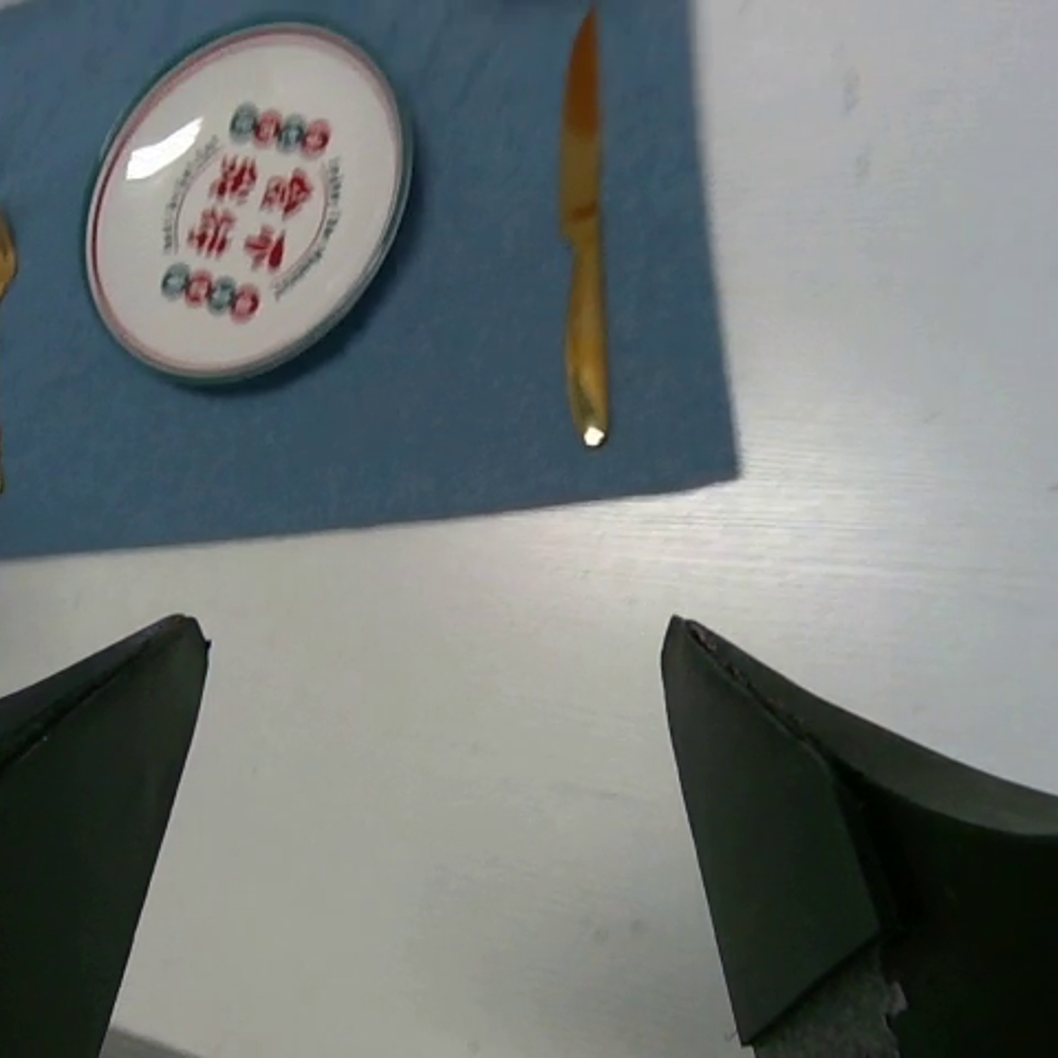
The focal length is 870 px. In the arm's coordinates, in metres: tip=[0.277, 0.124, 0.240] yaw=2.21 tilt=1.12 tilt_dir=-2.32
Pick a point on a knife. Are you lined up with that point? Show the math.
Knife: pixel (585, 221)
Going straight down, the gripper lands at: (648, 687)
Offset right in the picture ≈ -0.019 m
Offset up in the picture ≈ 0.212 m
Picture right, in the arm's axes = (cos(yaw), sin(yaw)) = (cos(2.21), sin(2.21)) = (-0.597, 0.803)
Picture up, in the arm's axes = (-sin(yaw), cos(yaw)) = (-0.803, -0.597)
Move = offset right * picture right + offset up * picture up = -0.019 * (-0.597, 0.803) + 0.212 * (-0.803, -0.597) = (-0.159, -0.142) m
Goal = tip + move = (0.277, 0.124) + (-0.159, -0.142) = (0.118, -0.018) m
Distance to move = sqrt((-0.159)^2 + (-0.142)^2) = 0.213 m
Lined up (within 0.02 m)? 0.213 >= 0.02, so no
